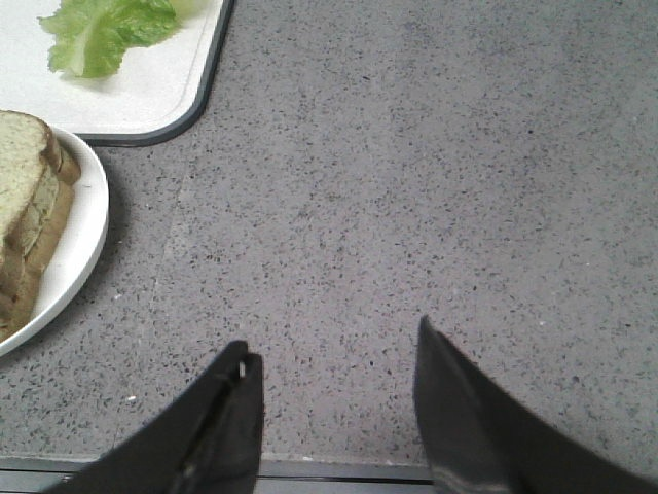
Input: Please say if the bread is on the left or right of the tool.
(A) right
(B) left
Output: (B)
Input: Tool tip moves 20 inches along its heading. Still short of the bread afterwards?
(A) No
(B) Yes
Output: (A)
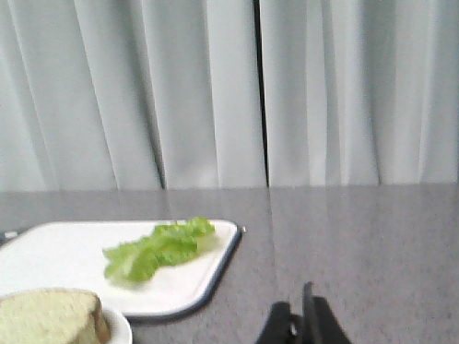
Input: Please say if the bread is on the left or right of the tool.
(A) right
(B) left
Output: (B)
Input: Tool tip moves 6.1 inches along its heading. Still short of the bread afterwards?
(A) Yes
(B) No
Output: (A)
